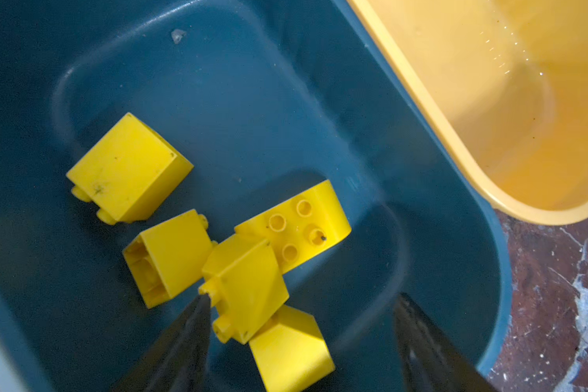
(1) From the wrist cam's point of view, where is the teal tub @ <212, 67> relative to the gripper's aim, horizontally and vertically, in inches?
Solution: 2.2 inches left / 2.4 inches up
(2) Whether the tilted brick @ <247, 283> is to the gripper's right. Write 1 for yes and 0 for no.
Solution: 0
